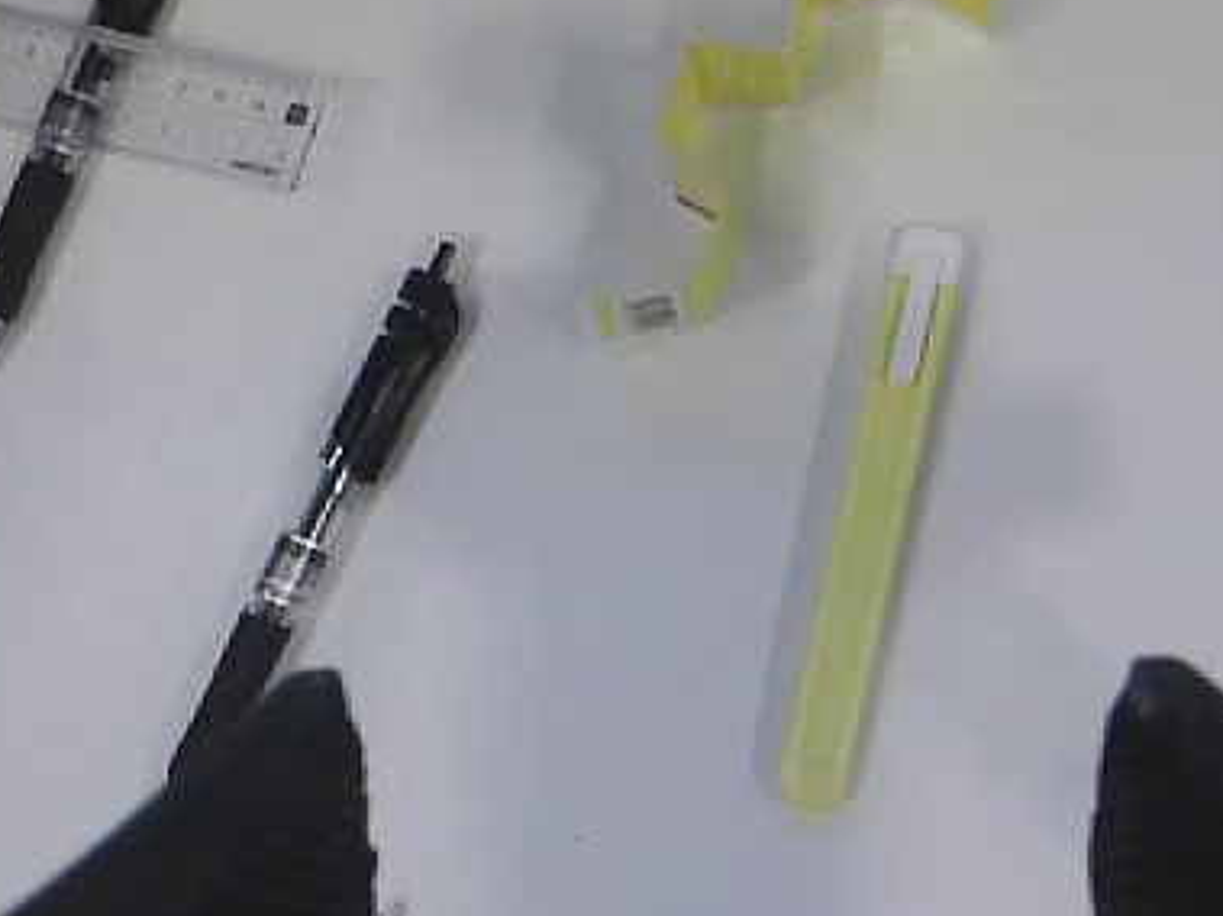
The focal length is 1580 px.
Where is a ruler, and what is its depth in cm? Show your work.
Pixel: (217, 114)
Opposite edges: (6, 124), (31, 14)
Size in the image = √((31 - 6)² + (124 - 14)²) = 113 px
Physical size ≈ 2.8 cm
Distance from the camera = focal length · physical size / size in the image = 1580 · 2.8 / 113 = 39.2 cm
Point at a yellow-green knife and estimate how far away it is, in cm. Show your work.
Pixel: (918, 308)
Opposite edges: (811, 806), (935, 229)
Size in the image = √((935 - 811)² + (806 - 229)²) = 590 px
Physical size ≈ 12.7 cm
Distance from the camera = focal length · physical size / size in the image = 1580 · 12.7 / 590 = 34.0 cm
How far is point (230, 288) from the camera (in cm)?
37.6
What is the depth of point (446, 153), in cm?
37.8
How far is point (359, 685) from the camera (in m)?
0.35
